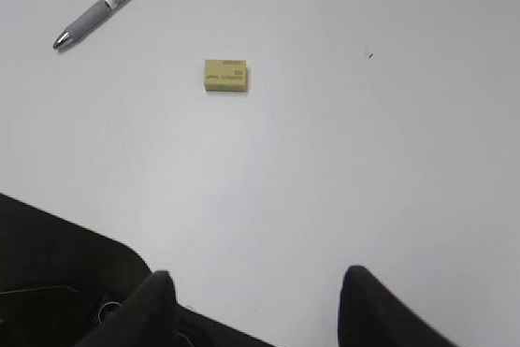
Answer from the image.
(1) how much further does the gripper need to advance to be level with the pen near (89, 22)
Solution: ~0.294 m.
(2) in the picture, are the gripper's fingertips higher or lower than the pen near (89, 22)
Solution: Lower.
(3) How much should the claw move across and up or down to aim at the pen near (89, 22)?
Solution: 0.128 m left, 0.055 m up.
